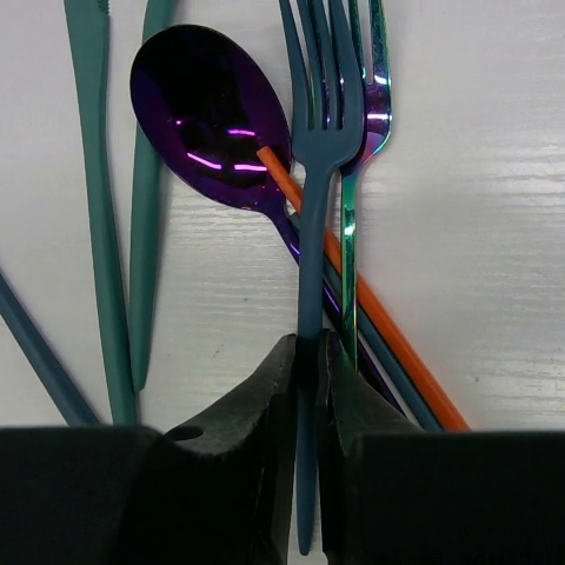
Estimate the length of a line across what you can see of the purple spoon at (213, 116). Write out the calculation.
True span ≈ 6.5 cm
Edge pixels: (153, 36), (288, 216)
Span in the image = sqrt((288 - 153)^2 + (216 - 36)^2) = 225 px
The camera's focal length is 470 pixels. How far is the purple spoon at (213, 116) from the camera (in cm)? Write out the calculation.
Depth = focal length * true span / span in the image = 470 * 6.5 / 225 = 13.6 cm
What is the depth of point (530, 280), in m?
0.14
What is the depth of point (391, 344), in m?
0.14
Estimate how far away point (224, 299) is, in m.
0.15
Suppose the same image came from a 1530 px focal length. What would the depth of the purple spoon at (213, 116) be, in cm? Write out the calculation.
Depth = focal length * true span / span in the image = 1530 * 6.5 / 225 = 44.2 cm
